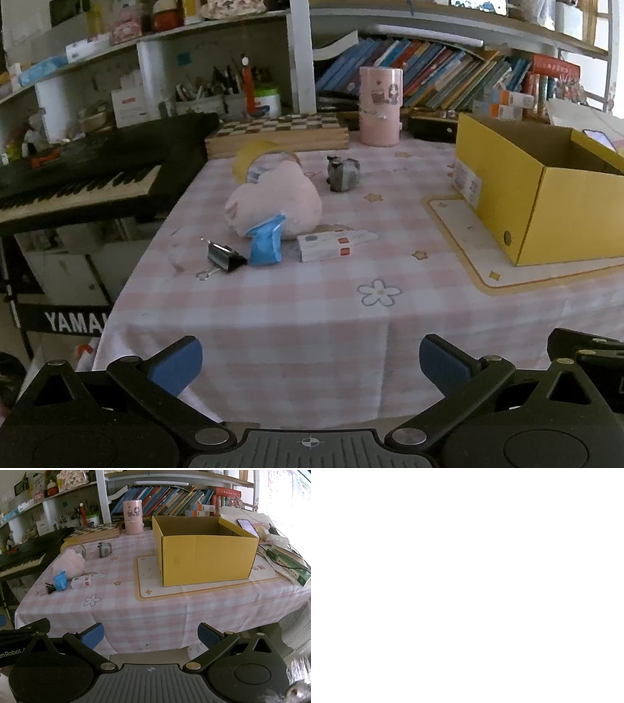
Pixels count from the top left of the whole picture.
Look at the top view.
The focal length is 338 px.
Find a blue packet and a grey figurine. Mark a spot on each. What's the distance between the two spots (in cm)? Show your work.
Blue packet: at (266, 243), depth ~ 33.3 cm
Grey figurine: at (342, 171), depth ~ 45.4 cm
Difference in the image plane ~ 13.6 cm
Depth difference = 45.4 - 33.3 = 12.1 cm
Distance = sqrt(difference in the image plane**2 + depth difference**2) = sqrt(13.6**2 + 12.1**2) = 18.2 cm
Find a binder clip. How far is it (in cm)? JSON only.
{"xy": [223, 257], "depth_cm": 33.7}
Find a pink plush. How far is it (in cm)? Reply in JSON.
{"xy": [275, 205], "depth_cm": 34.0}
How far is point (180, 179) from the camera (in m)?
0.54
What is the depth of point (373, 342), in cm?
29.2
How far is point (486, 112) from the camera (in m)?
0.75
